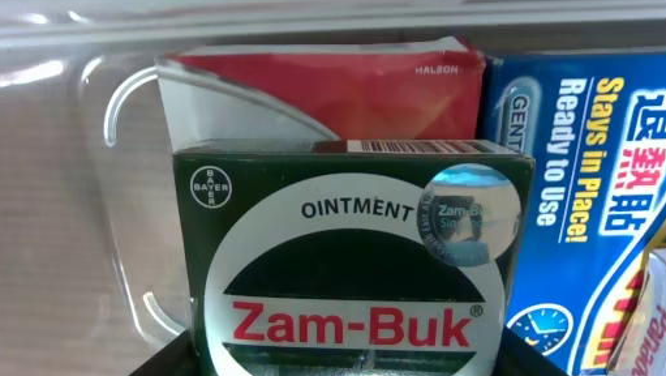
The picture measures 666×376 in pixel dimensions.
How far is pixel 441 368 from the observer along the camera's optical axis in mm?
77

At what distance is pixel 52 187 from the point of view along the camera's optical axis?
0.134 m

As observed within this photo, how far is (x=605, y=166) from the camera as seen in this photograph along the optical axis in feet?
0.343

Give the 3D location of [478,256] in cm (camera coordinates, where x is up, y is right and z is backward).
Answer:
(-1.2, 2.5, -7.3)

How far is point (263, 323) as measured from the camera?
0.075 m

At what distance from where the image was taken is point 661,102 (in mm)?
99

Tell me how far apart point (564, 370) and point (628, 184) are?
6.5 cm

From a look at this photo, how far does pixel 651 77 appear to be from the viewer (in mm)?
97

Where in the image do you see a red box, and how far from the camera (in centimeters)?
[331, 85], 9.2 centimeters

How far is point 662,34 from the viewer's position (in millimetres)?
118

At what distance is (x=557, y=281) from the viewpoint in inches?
4.64

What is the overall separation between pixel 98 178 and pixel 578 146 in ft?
0.451

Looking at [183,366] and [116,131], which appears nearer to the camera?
[183,366]

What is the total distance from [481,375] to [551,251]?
51 mm

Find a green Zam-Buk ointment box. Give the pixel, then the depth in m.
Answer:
(351, 302), 0.074 m

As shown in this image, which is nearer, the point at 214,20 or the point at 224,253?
the point at 224,253

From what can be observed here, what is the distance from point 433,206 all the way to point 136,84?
9.6cm

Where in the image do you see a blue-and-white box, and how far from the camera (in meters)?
(592, 157), 0.104 meters

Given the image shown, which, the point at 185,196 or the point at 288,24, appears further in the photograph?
the point at 288,24

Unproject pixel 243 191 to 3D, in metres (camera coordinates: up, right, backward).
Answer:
(-0.001, -0.015, -0.070)
